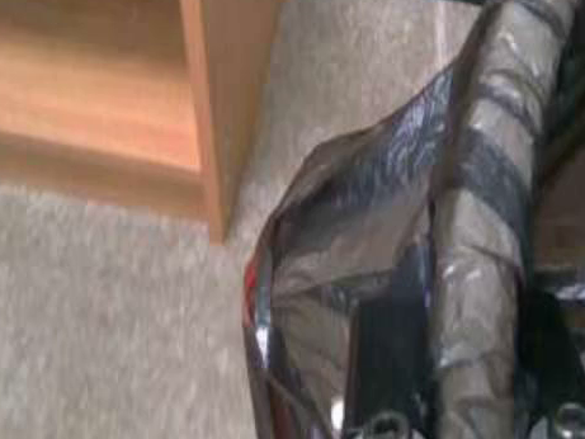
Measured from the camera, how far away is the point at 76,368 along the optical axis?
1.695 ft

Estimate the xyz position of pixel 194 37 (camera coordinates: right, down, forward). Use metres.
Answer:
(-0.062, -0.090, 0.435)

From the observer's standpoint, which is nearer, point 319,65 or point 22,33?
point 22,33

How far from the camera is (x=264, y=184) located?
0.60 meters

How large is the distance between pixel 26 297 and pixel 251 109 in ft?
0.74

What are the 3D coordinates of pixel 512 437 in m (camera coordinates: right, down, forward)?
(0.036, 0.027, 0.097)

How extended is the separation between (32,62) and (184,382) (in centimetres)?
24.3

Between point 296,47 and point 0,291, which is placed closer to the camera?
point 0,291

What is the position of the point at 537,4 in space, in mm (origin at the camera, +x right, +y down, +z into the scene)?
(48, -32, 119)

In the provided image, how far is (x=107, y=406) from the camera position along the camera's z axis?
50.3cm

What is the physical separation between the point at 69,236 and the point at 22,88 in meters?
0.10

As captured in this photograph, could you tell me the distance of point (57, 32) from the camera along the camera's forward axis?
590 millimetres

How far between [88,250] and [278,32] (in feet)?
0.88

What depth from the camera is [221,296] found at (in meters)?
0.55

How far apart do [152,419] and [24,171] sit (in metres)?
0.21

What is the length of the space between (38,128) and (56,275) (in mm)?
91

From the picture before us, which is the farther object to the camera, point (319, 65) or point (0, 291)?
point (319, 65)

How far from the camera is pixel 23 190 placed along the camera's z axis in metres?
0.60

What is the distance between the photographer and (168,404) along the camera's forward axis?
50.2cm

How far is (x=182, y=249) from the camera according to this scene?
0.57 metres

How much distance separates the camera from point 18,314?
0.54 metres
